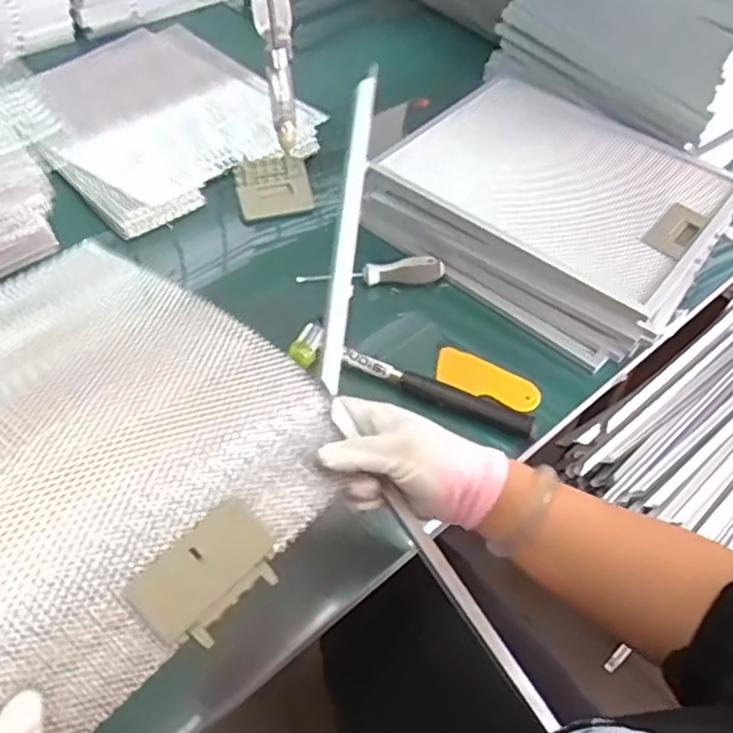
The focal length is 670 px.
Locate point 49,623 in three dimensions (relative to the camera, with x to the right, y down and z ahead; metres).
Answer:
(-0.169, 0.137, 0.356)

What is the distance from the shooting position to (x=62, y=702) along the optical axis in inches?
13.74

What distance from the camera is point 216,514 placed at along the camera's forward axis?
412 millimetres

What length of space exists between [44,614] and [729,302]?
2.729ft

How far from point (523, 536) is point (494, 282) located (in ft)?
1.061

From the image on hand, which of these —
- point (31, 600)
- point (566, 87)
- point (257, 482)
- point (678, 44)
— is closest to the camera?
point (31, 600)

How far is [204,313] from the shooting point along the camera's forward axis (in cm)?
50.6

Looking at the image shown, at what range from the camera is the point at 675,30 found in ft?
2.417

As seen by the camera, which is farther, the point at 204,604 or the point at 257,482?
the point at 257,482

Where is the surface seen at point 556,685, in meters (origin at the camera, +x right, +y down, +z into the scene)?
(0.190, 0.319, 0.659)

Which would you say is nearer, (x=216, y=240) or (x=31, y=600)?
(x=31, y=600)

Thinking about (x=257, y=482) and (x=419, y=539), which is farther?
(x=419, y=539)

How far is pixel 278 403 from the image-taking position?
1.514ft

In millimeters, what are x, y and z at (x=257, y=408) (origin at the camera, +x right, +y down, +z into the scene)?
(-74, 28, 455)

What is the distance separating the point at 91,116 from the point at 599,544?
806mm

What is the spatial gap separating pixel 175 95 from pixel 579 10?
0.531m

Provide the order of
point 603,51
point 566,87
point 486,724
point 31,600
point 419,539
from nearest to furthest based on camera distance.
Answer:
point 31,600 < point 419,539 < point 486,724 < point 603,51 < point 566,87

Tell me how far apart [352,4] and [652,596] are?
1.186 meters

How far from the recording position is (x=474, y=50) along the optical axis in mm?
1144

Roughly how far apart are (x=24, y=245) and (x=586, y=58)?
703 mm

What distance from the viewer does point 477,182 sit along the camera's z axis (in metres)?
1.043

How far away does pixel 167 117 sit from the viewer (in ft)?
2.973

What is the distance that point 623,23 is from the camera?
79.0 cm
